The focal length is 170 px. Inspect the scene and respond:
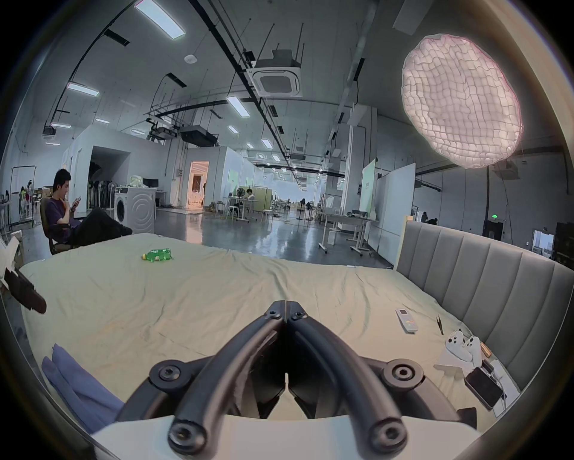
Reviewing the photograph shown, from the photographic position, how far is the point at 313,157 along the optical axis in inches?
303.56

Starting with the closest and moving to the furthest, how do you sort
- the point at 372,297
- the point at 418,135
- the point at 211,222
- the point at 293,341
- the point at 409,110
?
the point at 293,341 → the point at 372,297 → the point at 409,110 → the point at 211,222 → the point at 418,135

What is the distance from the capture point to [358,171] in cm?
554.1

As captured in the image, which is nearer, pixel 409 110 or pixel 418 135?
pixel 409 110

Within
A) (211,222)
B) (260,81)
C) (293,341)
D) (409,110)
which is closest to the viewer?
(293,341)

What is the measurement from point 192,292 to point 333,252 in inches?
117.93

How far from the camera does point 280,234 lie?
4.400 metres

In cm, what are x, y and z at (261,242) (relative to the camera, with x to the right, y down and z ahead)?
(-52.5, 24.4, 346.1)

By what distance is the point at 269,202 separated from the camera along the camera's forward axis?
709.7 cm

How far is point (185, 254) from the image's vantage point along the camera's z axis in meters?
0.866

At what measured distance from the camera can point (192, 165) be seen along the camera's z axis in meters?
6.768

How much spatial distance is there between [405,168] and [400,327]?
2922 millimetres

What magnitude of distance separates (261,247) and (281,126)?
258.31 inches

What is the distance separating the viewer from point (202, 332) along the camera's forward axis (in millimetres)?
356

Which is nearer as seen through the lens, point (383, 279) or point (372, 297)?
point (372, 297)

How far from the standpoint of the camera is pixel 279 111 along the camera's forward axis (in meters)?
6.197

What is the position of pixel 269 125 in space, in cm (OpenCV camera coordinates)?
(-64.4, -386.7, 549.3)

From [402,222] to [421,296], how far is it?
2.257m

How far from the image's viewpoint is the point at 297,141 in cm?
754.5

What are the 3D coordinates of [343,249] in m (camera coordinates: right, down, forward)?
(1.253, 0.416, 3.627)

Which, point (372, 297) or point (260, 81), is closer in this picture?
point (372, 297)

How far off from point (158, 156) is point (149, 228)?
5.989 metres

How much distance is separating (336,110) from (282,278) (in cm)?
712.9
